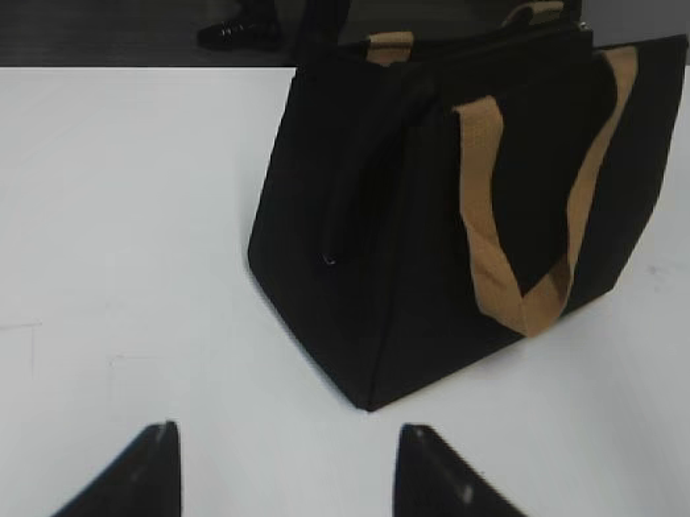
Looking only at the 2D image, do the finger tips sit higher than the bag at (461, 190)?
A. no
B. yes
A
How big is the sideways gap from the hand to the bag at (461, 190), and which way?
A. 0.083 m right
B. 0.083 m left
A
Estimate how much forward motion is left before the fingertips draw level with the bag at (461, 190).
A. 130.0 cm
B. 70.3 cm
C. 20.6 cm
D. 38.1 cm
C
